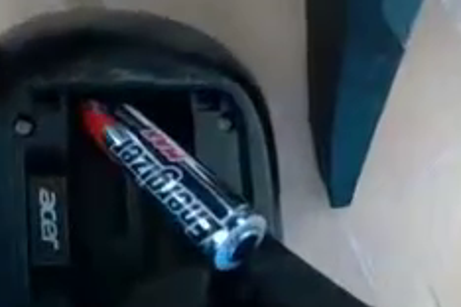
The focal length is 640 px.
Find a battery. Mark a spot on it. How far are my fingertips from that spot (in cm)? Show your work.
Where the fingertips would meet: at (229, 265), depth ≈ 10.9 cm
Battery: at (215, 219), depth ≈ 9.2 cm
Ahead = object depth − fingertip depth = 9.2 − 10.9 = -1.7 cm
Right of the fingertips ≈ -0.4 cm
Down from the fingertips ≈ -0.9 cm
Straight-line distance = √(ahead² + right² + down²) = √((-1.7)² + (-0.4)² + (-0.9)²) = 2.0 cm
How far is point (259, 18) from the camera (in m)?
0.133
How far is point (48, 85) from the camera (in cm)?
10.1
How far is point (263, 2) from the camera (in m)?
0.133
